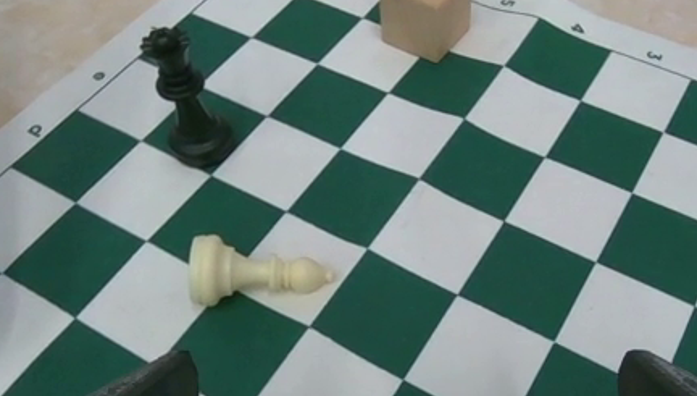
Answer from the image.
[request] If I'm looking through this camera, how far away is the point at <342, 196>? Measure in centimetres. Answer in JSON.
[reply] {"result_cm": 27.2}
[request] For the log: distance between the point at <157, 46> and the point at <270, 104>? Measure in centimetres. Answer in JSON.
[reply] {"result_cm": 6.4}
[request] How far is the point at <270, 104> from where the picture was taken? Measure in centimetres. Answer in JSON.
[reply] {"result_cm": 30.8}
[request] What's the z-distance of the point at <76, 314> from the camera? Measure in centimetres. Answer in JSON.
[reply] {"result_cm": 25.0}
